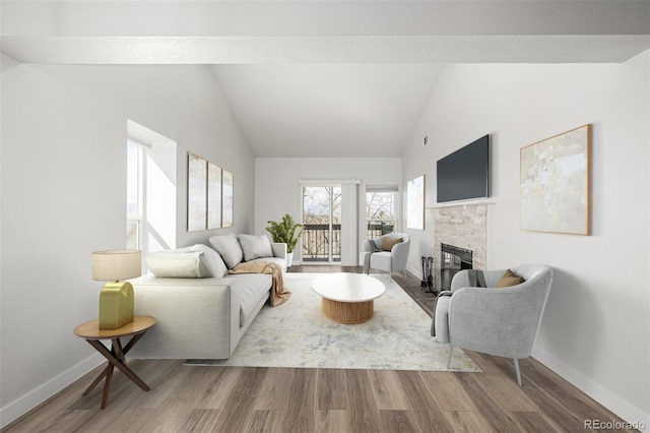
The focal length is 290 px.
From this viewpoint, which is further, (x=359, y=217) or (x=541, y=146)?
(x=359, y=217)

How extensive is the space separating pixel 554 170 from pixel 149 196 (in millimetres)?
4048

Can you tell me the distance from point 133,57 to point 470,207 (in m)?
3.65

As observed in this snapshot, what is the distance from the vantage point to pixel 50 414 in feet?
5.77

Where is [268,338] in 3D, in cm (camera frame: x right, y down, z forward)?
(-55, 119, 283)

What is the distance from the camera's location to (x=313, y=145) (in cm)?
673

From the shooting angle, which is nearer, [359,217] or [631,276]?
[631,276]

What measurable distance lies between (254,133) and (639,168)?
5.85 meters

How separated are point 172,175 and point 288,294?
85.6 inches

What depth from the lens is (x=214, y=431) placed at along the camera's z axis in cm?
164

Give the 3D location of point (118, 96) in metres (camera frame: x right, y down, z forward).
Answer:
(-1.80, -1.05, 2.54)

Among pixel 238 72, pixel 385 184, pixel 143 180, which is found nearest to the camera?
pixel 143 180

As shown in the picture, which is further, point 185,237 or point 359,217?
point 359,217

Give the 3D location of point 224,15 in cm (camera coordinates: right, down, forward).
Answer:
(-56, -113, 164)

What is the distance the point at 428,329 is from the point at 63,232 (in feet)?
10.7

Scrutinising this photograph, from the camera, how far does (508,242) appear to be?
9.59 feet

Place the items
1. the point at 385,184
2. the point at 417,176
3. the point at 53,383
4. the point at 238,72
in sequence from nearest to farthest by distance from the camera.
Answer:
1. the point at 53,383
2. the point at 238,72
3. the point at 417,176
4. the point at 385,184

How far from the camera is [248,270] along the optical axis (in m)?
3.78

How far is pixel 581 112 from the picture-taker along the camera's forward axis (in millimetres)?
2096

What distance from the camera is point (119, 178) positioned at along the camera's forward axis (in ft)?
8.38

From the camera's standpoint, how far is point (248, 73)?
15.7 ft

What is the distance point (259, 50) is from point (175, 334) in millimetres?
2135

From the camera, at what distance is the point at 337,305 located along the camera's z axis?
3240 millimetres
